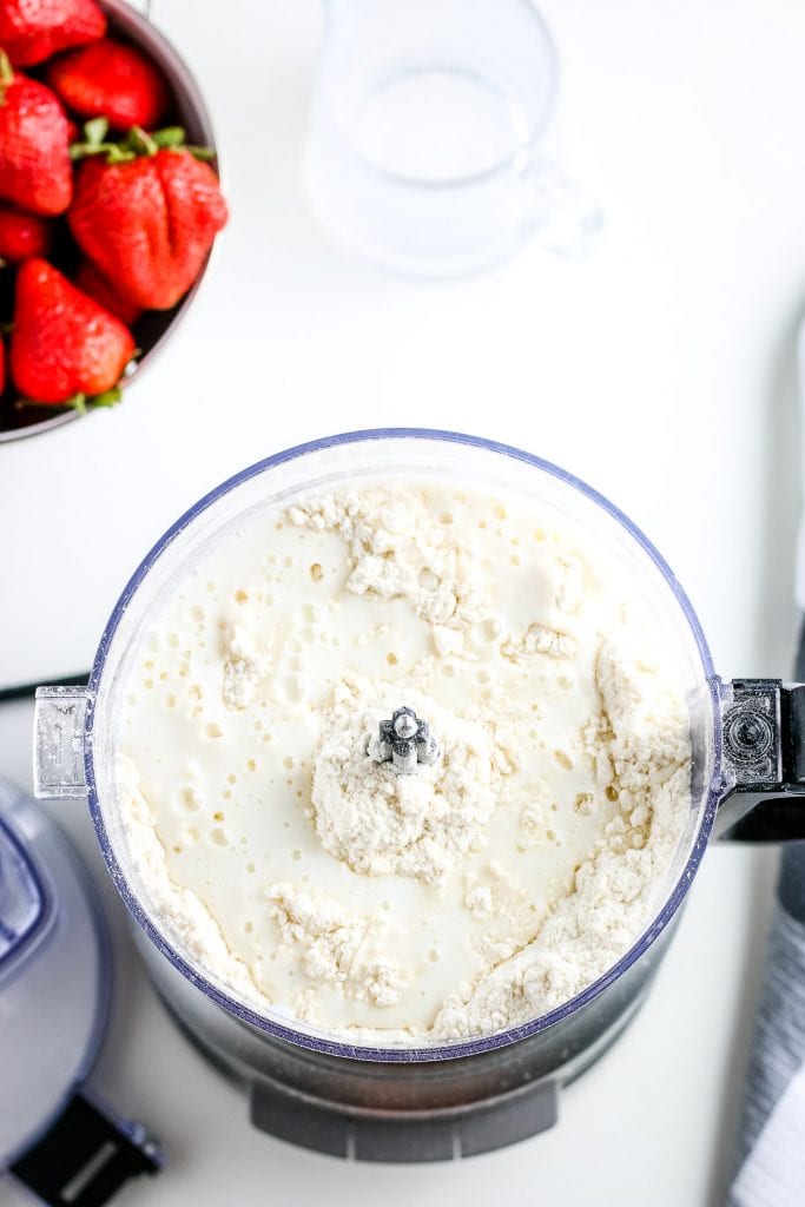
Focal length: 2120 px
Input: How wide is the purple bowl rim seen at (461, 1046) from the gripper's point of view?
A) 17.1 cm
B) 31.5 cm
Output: A) 17.1 cm
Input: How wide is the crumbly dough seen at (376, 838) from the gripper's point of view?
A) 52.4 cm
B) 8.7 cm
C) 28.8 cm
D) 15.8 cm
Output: D) 15.8 cm
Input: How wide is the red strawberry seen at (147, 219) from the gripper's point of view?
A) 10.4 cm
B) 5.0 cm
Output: B) 5.0 cm
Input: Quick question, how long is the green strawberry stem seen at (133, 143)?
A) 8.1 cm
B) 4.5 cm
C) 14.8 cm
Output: B) 4.5 cm
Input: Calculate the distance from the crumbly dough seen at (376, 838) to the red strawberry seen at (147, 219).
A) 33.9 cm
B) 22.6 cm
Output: B) 22.6 cm
